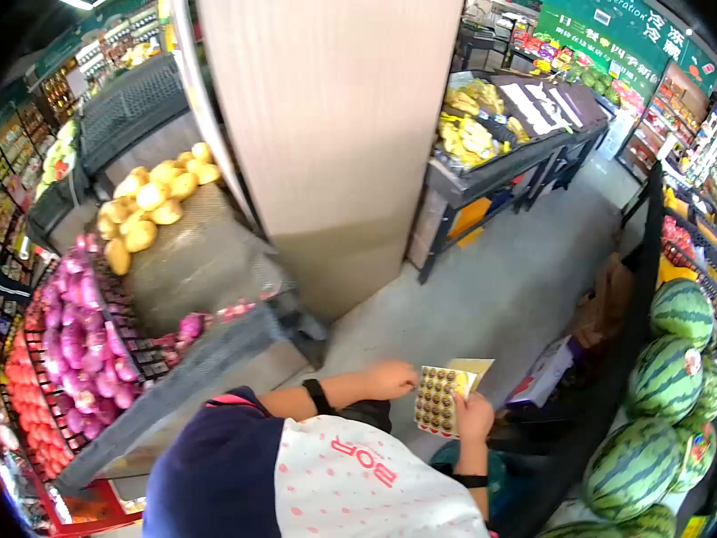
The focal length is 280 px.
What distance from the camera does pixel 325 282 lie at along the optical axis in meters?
0.96

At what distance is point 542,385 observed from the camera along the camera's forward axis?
3.277 feet

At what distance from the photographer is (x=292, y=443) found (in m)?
0.19

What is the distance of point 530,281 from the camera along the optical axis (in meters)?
1.94

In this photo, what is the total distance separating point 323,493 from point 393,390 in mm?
262

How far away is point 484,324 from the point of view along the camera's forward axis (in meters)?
1.43

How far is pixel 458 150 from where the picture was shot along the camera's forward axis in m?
0.82

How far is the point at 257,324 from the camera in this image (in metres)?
0.56

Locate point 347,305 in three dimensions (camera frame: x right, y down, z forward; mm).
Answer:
(-54, 170, 1291)

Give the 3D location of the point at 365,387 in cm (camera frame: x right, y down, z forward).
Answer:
(0.9, 17.8, 39.1)

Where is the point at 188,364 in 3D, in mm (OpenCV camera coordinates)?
(-363, 195, 476)

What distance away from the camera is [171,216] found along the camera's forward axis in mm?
563

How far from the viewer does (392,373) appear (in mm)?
420

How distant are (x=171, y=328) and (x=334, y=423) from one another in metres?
0.50

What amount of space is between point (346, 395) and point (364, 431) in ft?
0.38

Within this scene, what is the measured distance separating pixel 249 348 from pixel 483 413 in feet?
1.60
